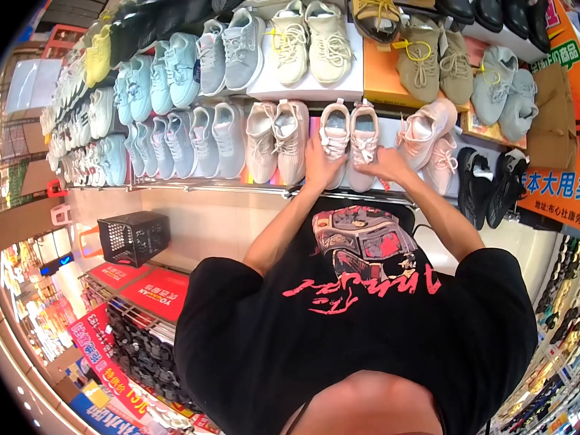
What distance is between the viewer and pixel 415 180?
414mm

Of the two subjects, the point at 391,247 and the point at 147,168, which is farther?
the point at 147,168

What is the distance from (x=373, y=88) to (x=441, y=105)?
0.548 feet

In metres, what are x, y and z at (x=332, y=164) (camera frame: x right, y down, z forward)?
(0.102, -0.129, 0.527)

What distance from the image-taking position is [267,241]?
45.2cm

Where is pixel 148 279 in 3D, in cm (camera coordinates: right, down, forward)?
(-124.2, 53.3, 159.7)

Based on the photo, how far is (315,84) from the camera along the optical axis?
465mm

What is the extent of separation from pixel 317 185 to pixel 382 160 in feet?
0.547

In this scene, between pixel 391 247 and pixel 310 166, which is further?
pixel 310 166

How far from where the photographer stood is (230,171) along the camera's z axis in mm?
671

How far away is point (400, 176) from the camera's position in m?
0.433

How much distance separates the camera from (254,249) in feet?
1.462

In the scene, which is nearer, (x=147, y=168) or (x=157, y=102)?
(x=157, y=102)

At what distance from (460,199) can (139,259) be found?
6.620 feet

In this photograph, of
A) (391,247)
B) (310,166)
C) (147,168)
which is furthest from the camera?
(147,168)

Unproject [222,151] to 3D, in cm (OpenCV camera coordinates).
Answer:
(-20.3, -19.3, 62.0)

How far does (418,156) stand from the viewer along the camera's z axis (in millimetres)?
467

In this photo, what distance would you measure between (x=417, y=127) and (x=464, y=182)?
0.807ft

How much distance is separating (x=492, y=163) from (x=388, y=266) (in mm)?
578

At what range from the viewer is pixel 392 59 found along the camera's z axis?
0.400 m

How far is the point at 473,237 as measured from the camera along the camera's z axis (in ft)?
1.069

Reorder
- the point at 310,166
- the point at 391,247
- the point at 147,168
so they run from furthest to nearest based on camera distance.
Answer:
1. the point at 147,168
2. the point at 310,166
3. the point at 391,247

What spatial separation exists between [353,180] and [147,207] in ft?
7.085
